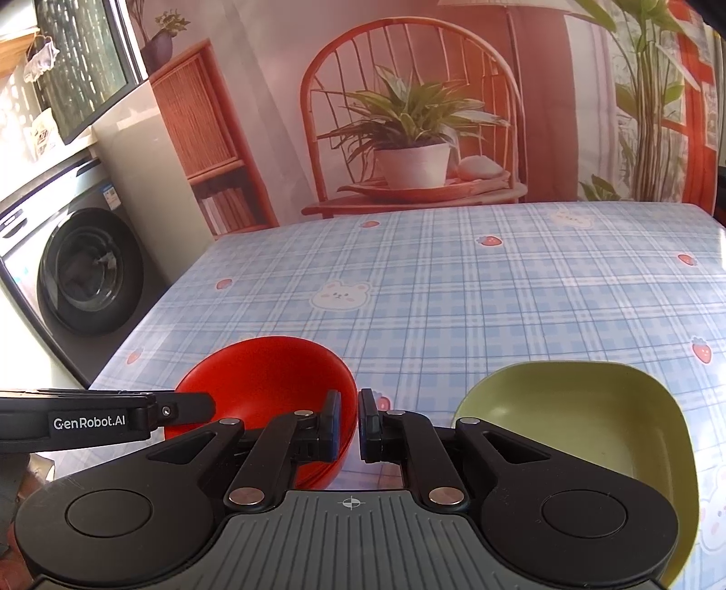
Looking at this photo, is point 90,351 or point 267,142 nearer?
point 267,142

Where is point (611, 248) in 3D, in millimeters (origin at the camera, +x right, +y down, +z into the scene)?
(313, -80, 305)

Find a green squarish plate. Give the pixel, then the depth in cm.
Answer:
(590, 422), 16.5 cm

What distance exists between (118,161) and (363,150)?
1114mm

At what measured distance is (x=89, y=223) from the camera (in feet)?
3.249

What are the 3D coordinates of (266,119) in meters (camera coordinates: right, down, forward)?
(-0.162, -0.397, 0.585)

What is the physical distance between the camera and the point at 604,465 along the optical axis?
0.147m

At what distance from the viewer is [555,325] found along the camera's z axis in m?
0.255

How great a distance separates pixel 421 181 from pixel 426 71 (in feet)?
0.720

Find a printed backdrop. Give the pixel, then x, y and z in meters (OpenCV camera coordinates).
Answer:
(409,114), at (0.113, -0.367, 0.529)

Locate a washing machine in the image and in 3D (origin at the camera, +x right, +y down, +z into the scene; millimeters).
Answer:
[86,277], at (-1044, -158, 1062)

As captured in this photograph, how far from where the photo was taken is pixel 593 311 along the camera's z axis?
250 mm

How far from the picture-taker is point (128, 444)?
26.7cm

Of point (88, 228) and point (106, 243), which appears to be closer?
point (88, 228)

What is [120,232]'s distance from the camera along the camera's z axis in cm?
113.5

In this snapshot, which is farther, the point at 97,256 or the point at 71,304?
the point at 97,256

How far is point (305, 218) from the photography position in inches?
28.81

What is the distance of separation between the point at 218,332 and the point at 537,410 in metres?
0.331

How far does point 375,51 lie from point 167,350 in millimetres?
578

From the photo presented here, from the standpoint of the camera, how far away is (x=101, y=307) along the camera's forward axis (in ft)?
3.493
